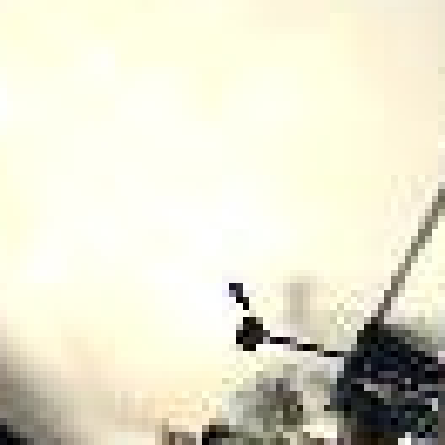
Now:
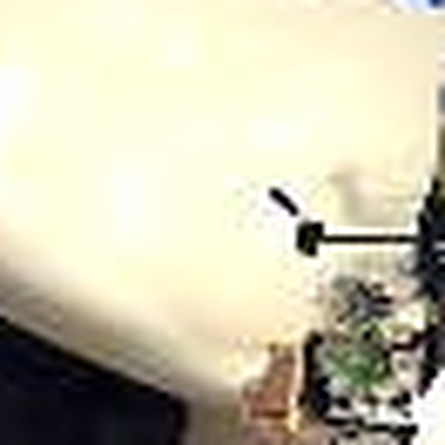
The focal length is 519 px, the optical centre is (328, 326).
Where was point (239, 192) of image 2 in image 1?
[187, 275]
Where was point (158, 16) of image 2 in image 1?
[186, 92]
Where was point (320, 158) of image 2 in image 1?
[281, 265]
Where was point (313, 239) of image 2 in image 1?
[254, 336]
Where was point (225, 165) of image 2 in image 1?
[176, 250]
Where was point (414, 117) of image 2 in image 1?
[382, 246]
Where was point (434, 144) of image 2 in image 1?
[388, 276]
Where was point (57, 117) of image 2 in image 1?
[45, 150]
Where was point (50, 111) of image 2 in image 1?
[42, 142]
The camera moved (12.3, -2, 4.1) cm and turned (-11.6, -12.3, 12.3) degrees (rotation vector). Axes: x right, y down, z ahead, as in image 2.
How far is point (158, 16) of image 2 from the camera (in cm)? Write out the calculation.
In image 1: (186, 92)
Lens distortion: too large to triangulate
Depth by eye ~ 85.1 cm
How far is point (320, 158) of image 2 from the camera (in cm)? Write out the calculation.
In image 1: (281, 265)
Lens distortion: too large to triangulate
Depth by eye ~ 125.0 cm
